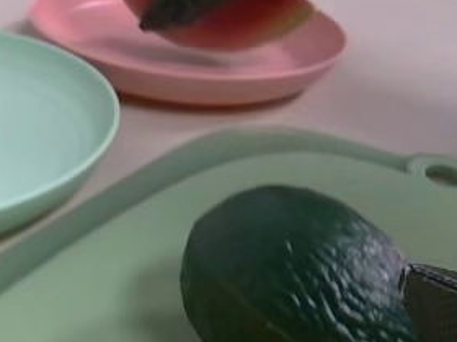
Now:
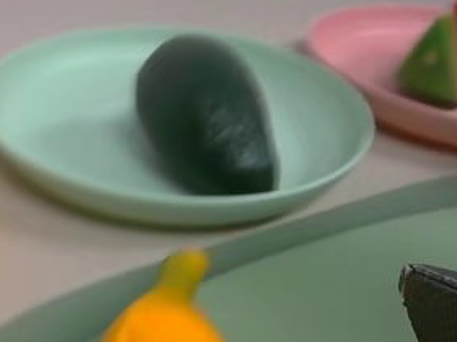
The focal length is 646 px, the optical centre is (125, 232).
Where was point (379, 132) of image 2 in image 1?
[122, 104]
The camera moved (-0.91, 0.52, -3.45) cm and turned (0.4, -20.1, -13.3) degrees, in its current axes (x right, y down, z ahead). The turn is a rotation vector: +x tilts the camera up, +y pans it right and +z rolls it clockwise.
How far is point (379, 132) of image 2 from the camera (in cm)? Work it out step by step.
Same point in image 1: (122, 104)
Lens distortion: small
Without the rotation = (122, 104) rotated by (-0.4, 20.1, 13.3) degrees = (388, 130)
Parallax in x = 388 − 379 = 9 px, too small to triangulate
Depth by eye ≈ 33.7 cm
